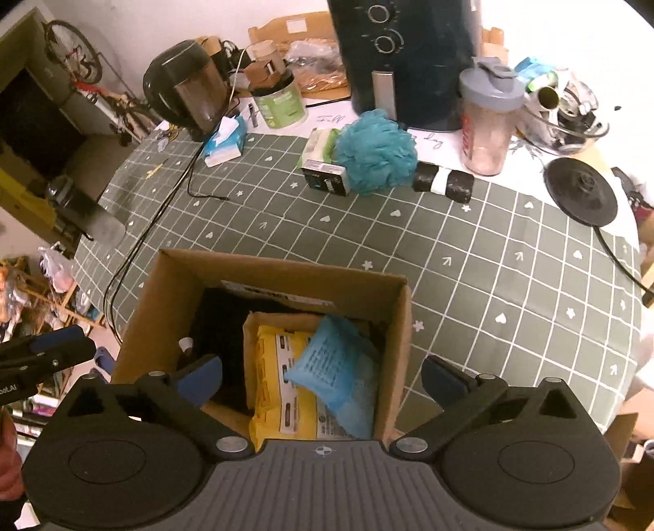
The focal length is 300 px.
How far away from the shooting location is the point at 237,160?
23.84 inches

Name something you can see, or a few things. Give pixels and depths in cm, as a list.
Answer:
- tissue pack (225, 141): 58.8 cm
- blue wipes pack (335, 368): 24.5 cm
- kettle (188, 88): 55.8 cm
- open cardboard box (282, 270): 26.0 cm
- shaker bottle (489, 119): 31.6 cm
- black roll (444, 182): 40.8 cm

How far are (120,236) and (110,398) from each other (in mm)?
715

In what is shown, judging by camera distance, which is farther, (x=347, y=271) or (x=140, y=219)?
(x=140, y=219)

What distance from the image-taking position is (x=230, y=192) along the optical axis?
56.0 centimetres

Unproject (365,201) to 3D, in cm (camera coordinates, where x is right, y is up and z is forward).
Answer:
(6.7, 12.8, 46.6)

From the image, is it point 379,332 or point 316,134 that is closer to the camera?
point 379,332

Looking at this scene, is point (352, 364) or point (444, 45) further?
point (444, 45)

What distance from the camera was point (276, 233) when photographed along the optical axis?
1.588 feet

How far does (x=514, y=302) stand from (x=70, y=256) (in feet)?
6.734

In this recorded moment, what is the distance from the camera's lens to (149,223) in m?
0.607

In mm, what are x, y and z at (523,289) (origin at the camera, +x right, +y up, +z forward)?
(263, -8, 340)

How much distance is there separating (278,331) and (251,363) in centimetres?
3.9

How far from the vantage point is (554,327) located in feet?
1.007

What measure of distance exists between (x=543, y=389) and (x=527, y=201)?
440mm

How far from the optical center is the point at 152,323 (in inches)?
11.64

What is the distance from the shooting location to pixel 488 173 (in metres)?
0.407

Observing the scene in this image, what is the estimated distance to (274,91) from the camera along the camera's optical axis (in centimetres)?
51.9
